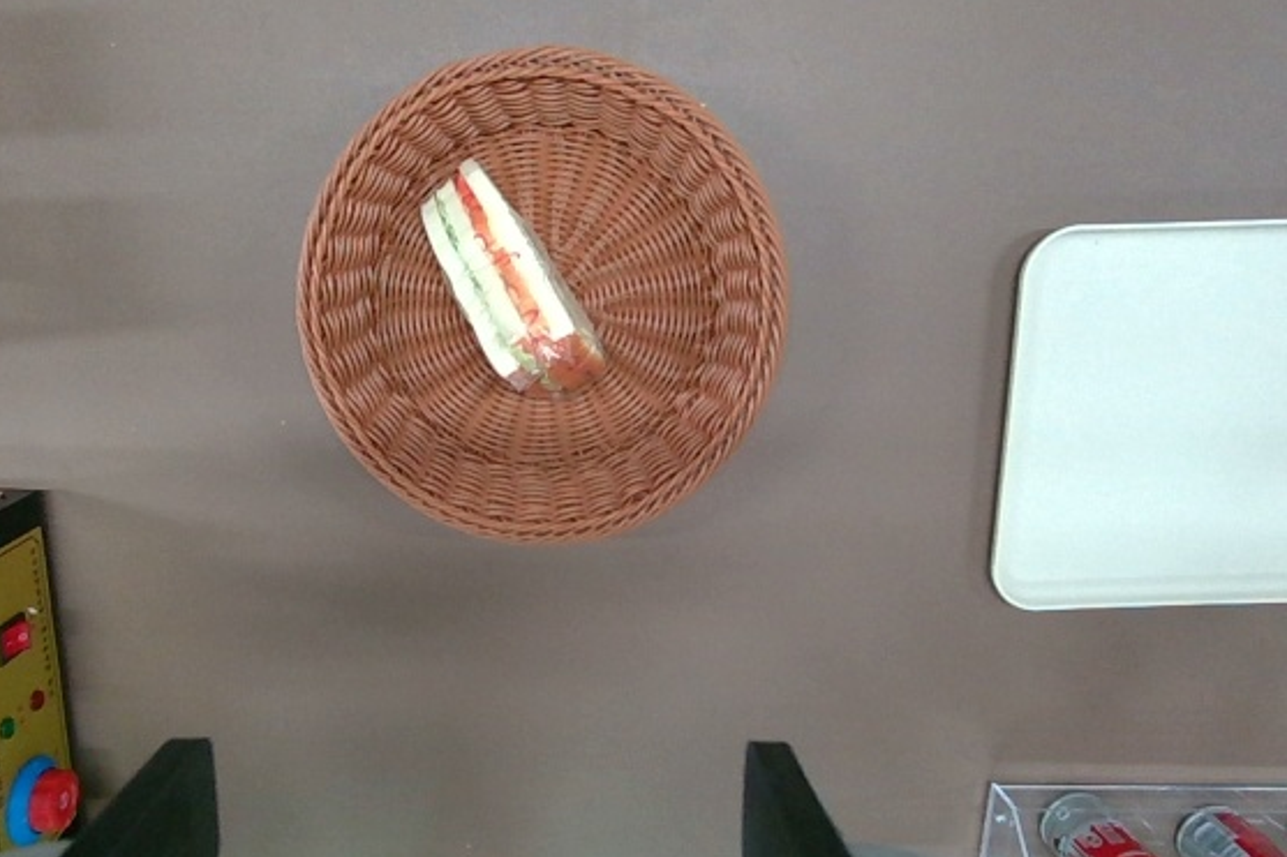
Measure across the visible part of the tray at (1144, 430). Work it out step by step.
Physical span ≈ 26.5 cm
Edge pixels: (1139, 227), (1139, 604)
Span in pixels = 604 - 227 = 377 px
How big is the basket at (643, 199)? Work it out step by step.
Physical span ≈ 28.8 cm
Edge pixels: (541, 49), (541, 539)
Span in pixels = 539 - 49 = 490 px
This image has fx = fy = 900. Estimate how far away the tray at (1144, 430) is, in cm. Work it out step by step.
Distance from the camera = focal length × physical span / span in pixels = 900 × 26.5 / 377 = 63.3 cm
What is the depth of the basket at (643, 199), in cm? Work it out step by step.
Distance from the camera = focal length × physical span / span in pixels = 900 × 28.8 / 490 = 52.9 cm
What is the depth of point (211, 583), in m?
0.639
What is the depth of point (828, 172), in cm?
56.8
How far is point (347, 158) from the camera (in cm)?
51.3
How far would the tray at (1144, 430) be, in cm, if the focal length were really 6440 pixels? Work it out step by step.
Distance from the camera = focal length × physical span / span in pixels = 6440 × 26.5 / 377 = 452.7 cm
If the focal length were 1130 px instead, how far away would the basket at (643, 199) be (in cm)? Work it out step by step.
Distance from the camera = focal length × physical span / span in pixels = 1130 × 28.8 / 490 = 66.4 cm
